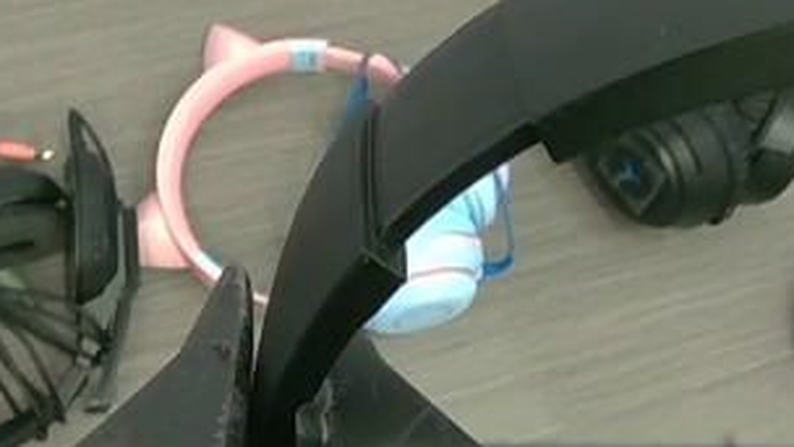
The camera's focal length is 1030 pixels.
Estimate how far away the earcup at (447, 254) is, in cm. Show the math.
Actual size ≈ 8.3 cm
Opposite edges: (409, 333), (474, 202)
Size in pixels = √((474 − 409)² + (333 − 202)²) = 146 px
Distance = focal length × actual size / size in pixels = 1030 × 8.3 / 146 = 58.6 cm
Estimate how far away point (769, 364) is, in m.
0.64
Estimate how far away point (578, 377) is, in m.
0.62
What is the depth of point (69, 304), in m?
0.55
